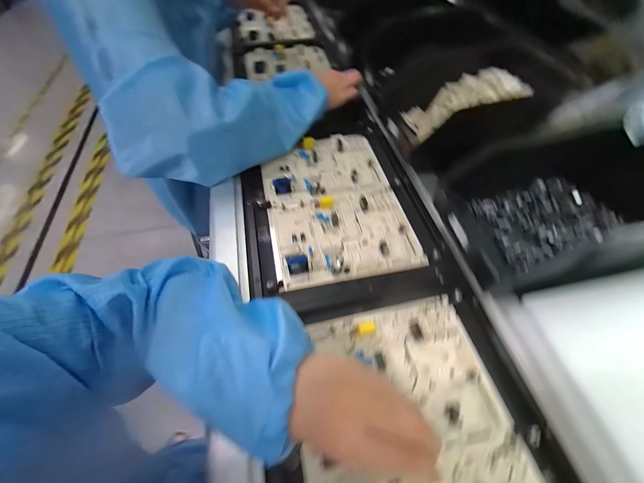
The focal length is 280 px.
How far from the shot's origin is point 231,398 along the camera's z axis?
20.9 cm

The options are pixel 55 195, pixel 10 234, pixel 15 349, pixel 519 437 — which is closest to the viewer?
pixel 15 349

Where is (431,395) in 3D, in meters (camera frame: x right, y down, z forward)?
(0.111, 0.156, 0.281)

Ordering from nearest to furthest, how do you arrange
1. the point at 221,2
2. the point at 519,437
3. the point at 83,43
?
the point at 519,437
the point at 83,43
the point at 221,2

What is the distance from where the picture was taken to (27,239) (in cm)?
127.3

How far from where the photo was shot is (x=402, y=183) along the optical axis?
0.442m

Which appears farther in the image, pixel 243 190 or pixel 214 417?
pixel 243 190

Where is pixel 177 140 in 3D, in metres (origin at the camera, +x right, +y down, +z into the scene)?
(-0.194, -0.135, 0.373)

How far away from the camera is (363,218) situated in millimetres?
414

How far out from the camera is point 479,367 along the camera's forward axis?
29.5 centimetres

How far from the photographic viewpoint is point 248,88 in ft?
1.329

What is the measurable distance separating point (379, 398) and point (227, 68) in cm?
77.8

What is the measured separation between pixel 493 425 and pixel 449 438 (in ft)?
0.148

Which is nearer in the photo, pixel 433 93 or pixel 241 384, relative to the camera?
pixel 241 384

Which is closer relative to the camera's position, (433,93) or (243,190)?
(243,190)

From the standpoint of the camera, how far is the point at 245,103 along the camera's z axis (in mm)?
389

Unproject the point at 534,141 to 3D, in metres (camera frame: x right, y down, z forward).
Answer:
(0.243, -0.115, 0.318)

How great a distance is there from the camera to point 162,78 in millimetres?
355

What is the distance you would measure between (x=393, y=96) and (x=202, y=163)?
1.112 ft

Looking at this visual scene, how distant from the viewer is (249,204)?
0.414 m

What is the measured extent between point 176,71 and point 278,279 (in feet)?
0.968

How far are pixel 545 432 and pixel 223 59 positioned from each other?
33.60 inches

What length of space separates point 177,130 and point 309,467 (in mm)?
410
